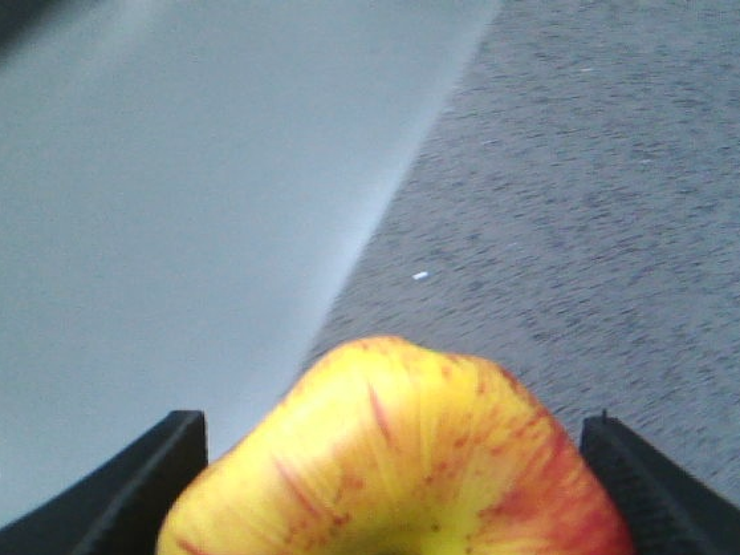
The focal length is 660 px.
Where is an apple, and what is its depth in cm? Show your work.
Position in the image: (413, 498)
Edge pixels: (188, 486), (601, 486)
Apparent span = 601 - 188 = 413 px
True span ≈ 5.8 cm
Distance = focal length × true span / apparent span = 660 × 5.8 / 413 = 9.3 cm
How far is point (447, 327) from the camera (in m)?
0.33
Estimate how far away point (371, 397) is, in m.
0.09
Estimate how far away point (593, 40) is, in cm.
45.7
